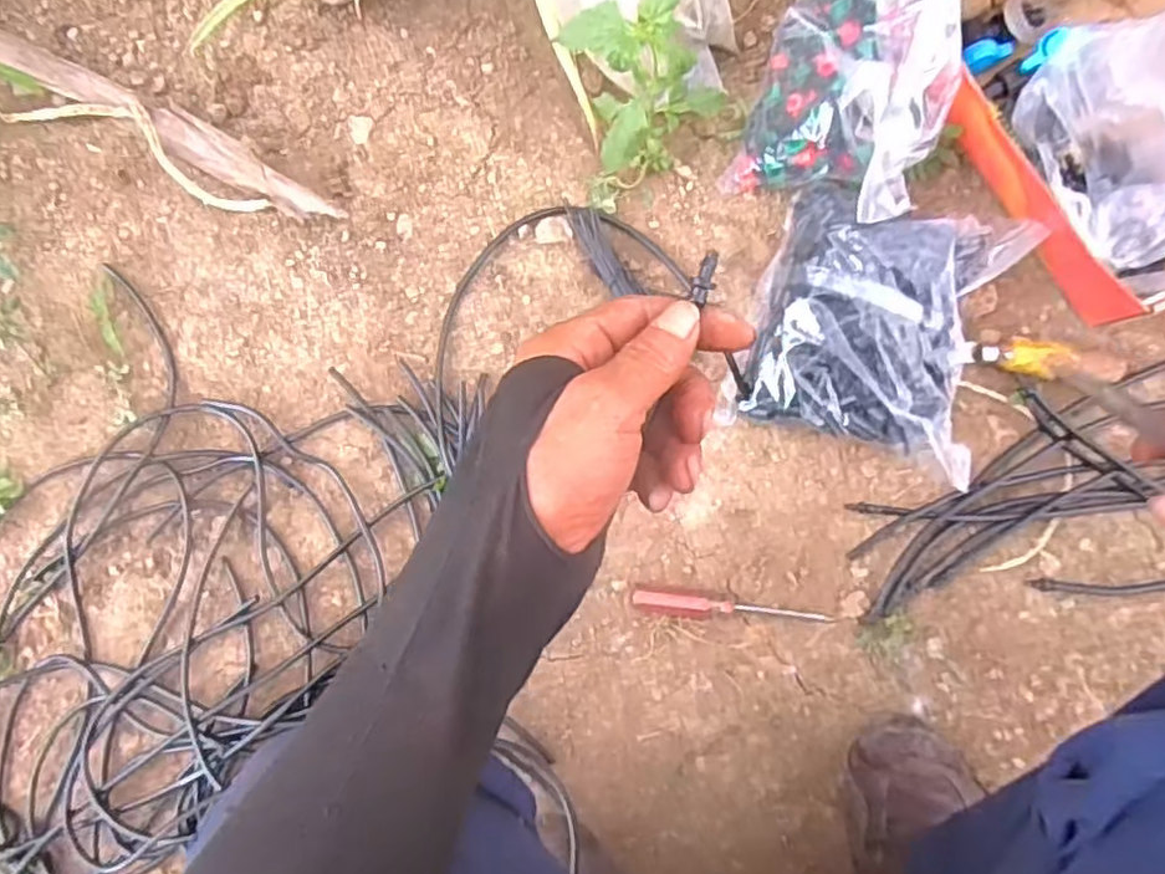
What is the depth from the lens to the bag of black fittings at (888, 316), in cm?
59.0
